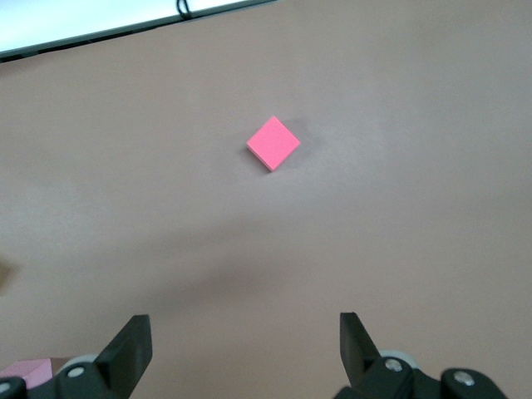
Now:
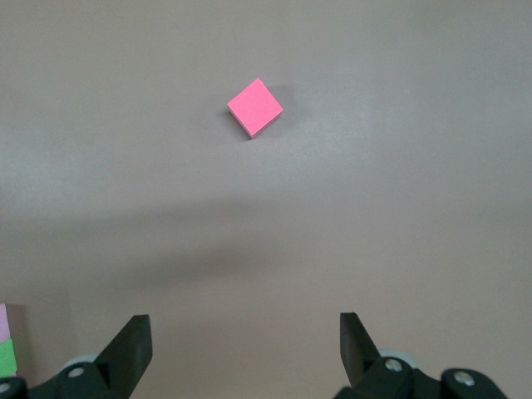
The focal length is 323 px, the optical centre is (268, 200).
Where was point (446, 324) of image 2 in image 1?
[485, 335]
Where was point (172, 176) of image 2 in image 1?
[199, 215]
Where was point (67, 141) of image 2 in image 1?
[98, 192]
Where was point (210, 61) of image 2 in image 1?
[225, 103]
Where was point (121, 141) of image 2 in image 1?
[148, 187]
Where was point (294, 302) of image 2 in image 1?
[329, 326]
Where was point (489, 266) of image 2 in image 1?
[520, 272]
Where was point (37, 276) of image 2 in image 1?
[77, 324]
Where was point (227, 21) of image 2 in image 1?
[237, 65]
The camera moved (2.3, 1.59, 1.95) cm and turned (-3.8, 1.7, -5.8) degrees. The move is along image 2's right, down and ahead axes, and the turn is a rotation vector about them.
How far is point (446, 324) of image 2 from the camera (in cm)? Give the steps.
Match in image 1: (485, 335)
Lens distortion: small
With the camera's turn undone = (485, 335) rotated by (3.8, -1.7, 5.8) degrees = (453, 328)
Parallax in x = 453 - 446 = 7 px, too small to triangulate
Estimated depth ≈ 57.5 cm
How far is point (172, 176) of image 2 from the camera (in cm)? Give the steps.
Match in image 1: (199, 215)
Lens distortion: small
With the camera's turn undone = (199, 215) rotated by (3.8, -1.7, 5.8) degrees = (189, 186)
Parallax in x = 189 - 172 = 17 px
Pixels from centre = 189 - 268 = -79 px
Depth = (focal length · move right - pixels from centre · move ahead) / parallax = (323 · 2.3 - (-79) · 1.95) / 17 = (742.9 - (-154.05)) / 17 = 896.95 / 17 = 52.8 cm
